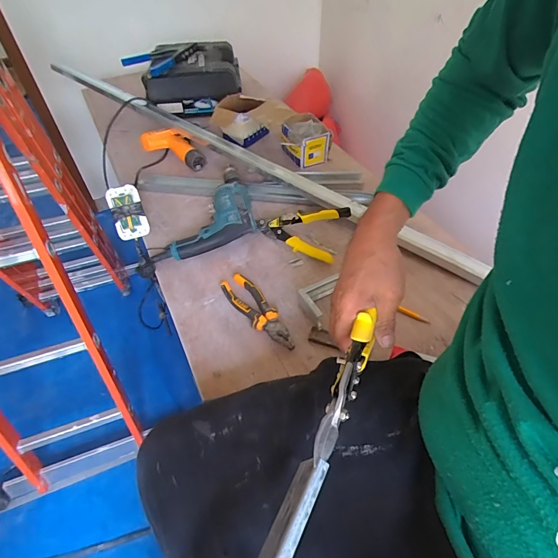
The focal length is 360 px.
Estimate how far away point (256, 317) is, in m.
0.627
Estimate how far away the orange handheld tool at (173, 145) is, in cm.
100.2
